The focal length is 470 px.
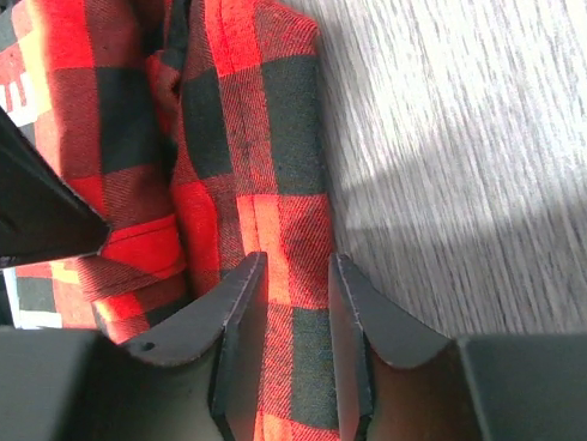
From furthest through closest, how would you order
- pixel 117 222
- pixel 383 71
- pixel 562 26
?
1. pixel 117 222
2. pixel 383 71
3. pixel 562 26

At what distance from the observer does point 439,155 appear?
0.12m

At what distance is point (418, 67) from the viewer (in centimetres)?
11.8

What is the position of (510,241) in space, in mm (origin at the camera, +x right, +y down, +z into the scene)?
(51, 5, 108)

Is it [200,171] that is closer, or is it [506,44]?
[506,44]

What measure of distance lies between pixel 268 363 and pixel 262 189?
0.202 feet

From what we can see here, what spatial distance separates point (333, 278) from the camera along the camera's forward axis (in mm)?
127

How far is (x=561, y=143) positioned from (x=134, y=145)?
0.15 m

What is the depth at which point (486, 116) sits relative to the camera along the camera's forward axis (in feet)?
0.35

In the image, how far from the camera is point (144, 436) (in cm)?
4.9

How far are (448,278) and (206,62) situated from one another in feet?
0.36

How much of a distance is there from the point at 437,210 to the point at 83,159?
0.420 ft

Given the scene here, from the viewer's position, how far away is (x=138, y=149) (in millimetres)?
185

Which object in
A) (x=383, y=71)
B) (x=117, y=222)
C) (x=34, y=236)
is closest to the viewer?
(x=383, y=71)

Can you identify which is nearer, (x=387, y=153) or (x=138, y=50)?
(x=387, y=153)

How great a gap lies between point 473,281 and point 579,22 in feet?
0.20

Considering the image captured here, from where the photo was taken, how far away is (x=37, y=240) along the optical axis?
151mm

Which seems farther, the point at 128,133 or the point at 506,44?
the point at 128,133

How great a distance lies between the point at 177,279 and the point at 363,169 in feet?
0.31

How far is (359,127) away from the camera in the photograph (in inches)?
5.42

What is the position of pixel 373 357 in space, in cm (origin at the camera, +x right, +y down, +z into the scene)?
(1.2, 2.0, 7.0)

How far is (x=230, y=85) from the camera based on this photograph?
0.15m

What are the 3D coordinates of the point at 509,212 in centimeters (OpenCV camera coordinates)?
(5.0, -0.2, 10.6)
